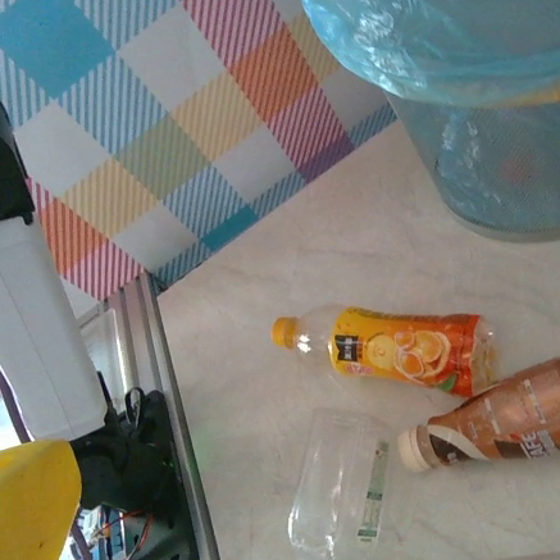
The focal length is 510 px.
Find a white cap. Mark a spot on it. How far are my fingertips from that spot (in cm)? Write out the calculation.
Where the fingertips would meet: at (327, 464), depth ≈ 9.3 cm
White cap: at (411, 458), depth ≈ 37.9 cm
Forward = object depth - fingertip depth = 37.9 - 9.3 = 28.6 cm
Right of the fingertips ≈ 6.8 cm
Down from the fingertips ≈ 10.3 cm
Total distance = sqrt(forward^2 + right^2 + down^2) = sqrt(28.6^2 + 6.8^2 + 10.3^2) = 31.1 cm
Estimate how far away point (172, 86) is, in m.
0.59
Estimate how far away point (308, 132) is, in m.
0.70
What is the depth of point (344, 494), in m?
0.37
